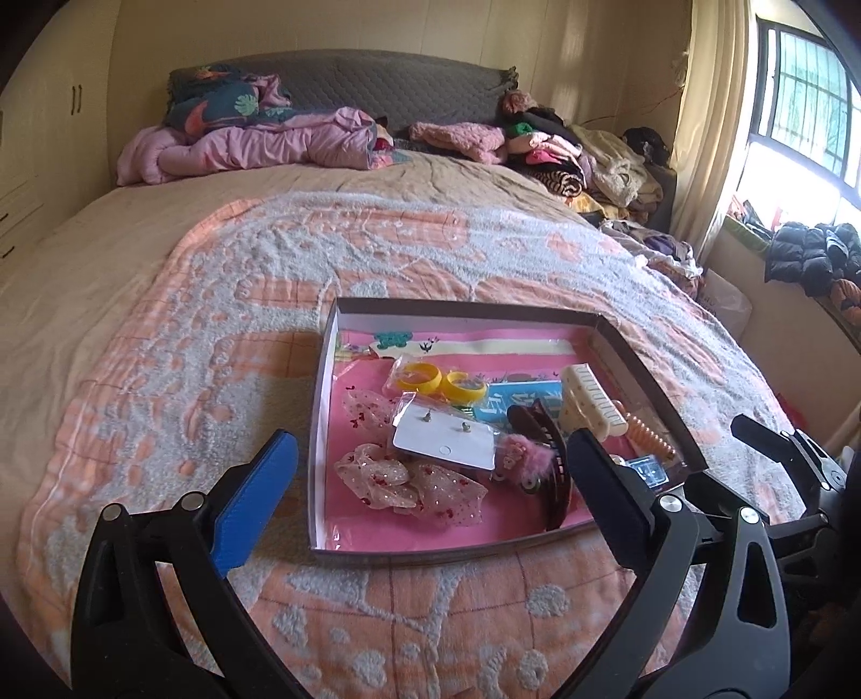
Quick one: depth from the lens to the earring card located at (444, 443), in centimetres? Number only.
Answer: 20
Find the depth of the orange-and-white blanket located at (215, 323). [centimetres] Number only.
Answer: 30
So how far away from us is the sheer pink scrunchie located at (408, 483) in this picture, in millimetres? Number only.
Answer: 177
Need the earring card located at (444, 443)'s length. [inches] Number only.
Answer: 3
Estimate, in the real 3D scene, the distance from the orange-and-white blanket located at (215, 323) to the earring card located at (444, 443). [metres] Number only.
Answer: 0.27
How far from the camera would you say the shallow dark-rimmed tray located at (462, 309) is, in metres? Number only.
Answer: 0.33
